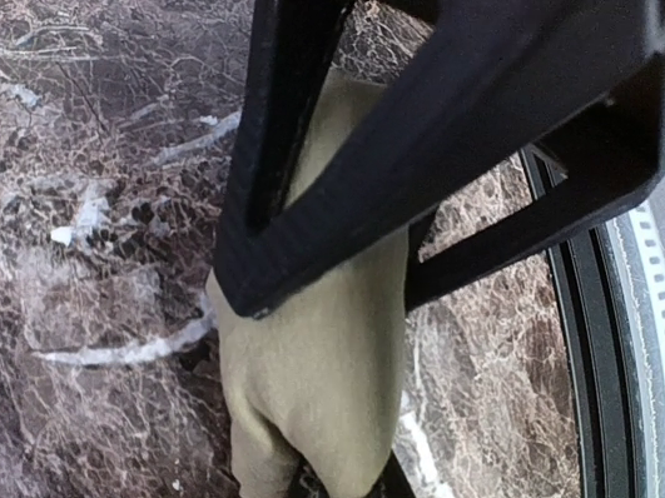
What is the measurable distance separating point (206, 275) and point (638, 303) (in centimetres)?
20.7

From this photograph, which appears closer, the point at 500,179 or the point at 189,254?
the point at 189,254

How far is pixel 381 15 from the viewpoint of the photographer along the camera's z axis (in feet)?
0.56

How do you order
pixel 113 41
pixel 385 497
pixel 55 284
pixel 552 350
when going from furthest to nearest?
pixel 552 350, pixel 113 41, pixel 55 284, pixel 385 497

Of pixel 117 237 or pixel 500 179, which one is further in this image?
pixel 500 179

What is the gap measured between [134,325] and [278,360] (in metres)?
0.04

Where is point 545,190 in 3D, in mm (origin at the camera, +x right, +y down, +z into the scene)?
(98, -26, 180)

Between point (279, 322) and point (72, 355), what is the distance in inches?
2.20

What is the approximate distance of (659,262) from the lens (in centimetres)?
20.9

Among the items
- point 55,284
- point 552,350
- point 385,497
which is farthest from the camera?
point 552,350

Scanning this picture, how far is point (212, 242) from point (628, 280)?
0.20 meters

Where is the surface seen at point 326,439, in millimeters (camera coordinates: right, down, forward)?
(-1, 35, 73)

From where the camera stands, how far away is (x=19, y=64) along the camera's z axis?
0.10 m

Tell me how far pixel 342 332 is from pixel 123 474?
0.07 metres

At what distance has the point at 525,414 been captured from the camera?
13.8cm

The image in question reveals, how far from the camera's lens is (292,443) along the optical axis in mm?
77

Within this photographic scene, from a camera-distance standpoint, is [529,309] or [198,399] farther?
[529,309]

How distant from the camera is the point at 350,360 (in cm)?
7.6

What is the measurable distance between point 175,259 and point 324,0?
73mm

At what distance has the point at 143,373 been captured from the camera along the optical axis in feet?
0.31

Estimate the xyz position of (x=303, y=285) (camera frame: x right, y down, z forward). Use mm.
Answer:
(-5, 6, 70)

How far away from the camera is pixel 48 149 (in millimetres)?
99

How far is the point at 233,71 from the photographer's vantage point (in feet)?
0.43
